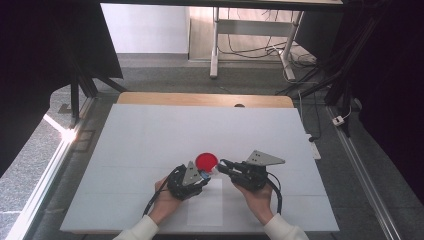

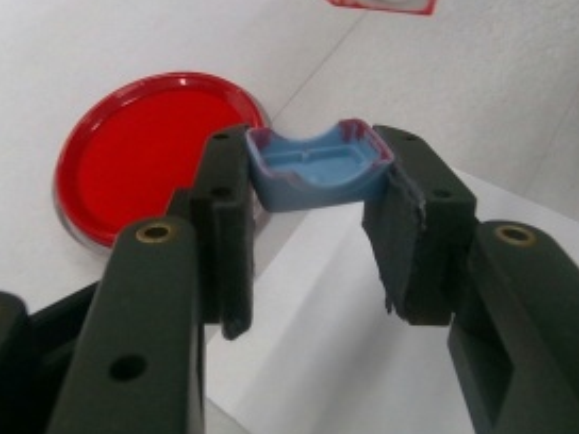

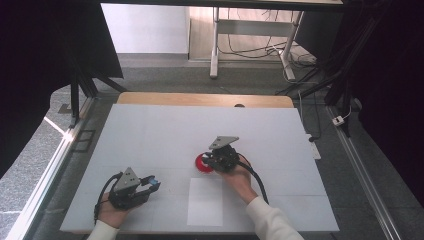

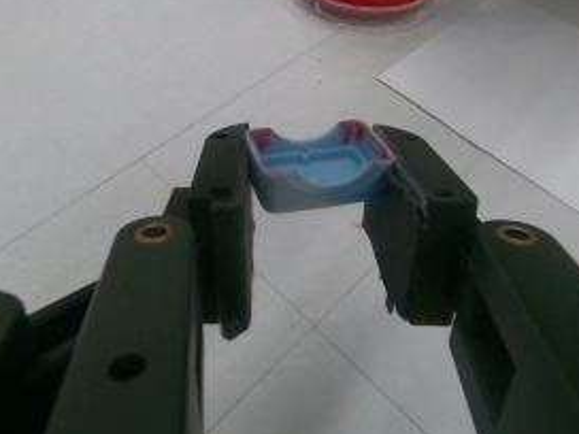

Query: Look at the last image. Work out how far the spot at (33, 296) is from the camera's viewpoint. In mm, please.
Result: Somewhere near 144 mm.
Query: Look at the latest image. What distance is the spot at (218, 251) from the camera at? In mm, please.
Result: Around 84 mm.
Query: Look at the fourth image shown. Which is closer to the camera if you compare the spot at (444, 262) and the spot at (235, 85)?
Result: The spot at (444, 262) sits closer.
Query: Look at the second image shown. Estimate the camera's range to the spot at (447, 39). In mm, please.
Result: It's 193 mm away.
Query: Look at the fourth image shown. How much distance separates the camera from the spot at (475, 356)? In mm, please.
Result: Its depth is about 80 mm.
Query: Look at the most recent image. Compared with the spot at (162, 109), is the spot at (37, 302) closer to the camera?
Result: yes
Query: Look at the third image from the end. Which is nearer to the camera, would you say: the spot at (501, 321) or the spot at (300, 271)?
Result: The spot at (501, 321) is closer to the camera.
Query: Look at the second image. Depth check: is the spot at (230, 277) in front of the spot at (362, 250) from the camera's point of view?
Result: yes
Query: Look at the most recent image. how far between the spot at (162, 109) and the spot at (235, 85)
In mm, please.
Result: It comes to 33 mm.
